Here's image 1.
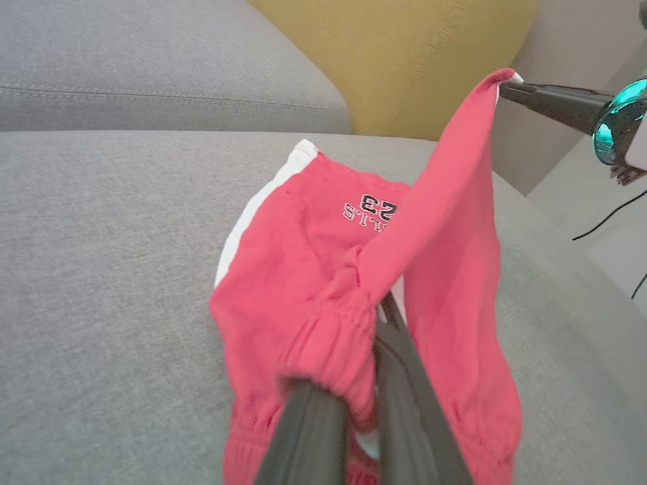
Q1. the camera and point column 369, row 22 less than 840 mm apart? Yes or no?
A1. yes

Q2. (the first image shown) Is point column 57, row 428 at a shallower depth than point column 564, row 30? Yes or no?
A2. yes

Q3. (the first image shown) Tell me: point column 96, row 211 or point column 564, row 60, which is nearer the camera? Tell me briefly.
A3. The closer one is point column 96, row 211.

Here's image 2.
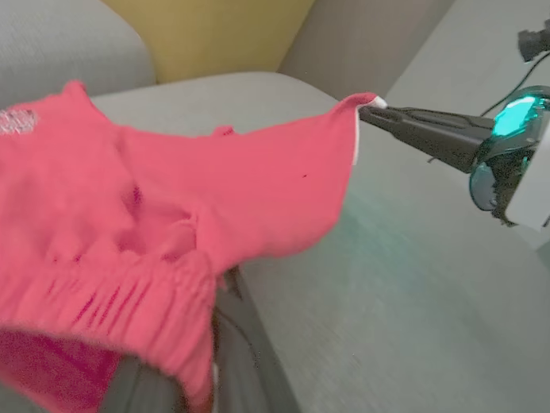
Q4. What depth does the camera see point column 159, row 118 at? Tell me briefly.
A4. The camera is 400 mm from point column 159, row 118.

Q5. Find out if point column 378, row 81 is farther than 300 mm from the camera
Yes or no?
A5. yes

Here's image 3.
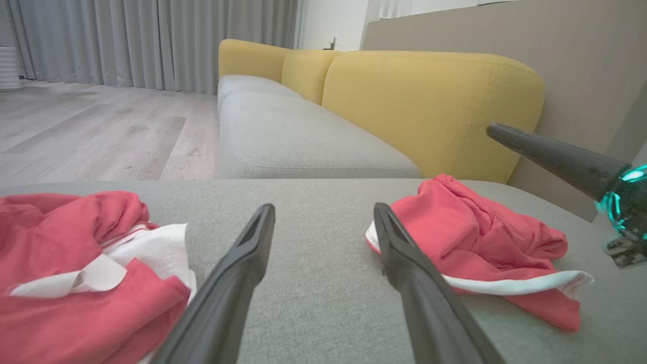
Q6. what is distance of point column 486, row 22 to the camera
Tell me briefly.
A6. That's 929 mm.

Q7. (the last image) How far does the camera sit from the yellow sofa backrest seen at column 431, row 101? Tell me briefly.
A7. Roughly 798 mm.

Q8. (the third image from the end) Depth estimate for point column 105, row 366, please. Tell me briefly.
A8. 150 mm from the camera.

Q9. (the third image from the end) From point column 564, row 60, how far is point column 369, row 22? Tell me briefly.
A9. About 398 mm apart.

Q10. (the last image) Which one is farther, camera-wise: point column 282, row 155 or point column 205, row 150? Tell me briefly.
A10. Point column 205, row 150 is the more distant one.

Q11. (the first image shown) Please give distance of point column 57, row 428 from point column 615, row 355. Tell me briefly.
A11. It's about 469 mm.

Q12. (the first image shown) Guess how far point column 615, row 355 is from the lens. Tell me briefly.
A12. Close to 318 mm.

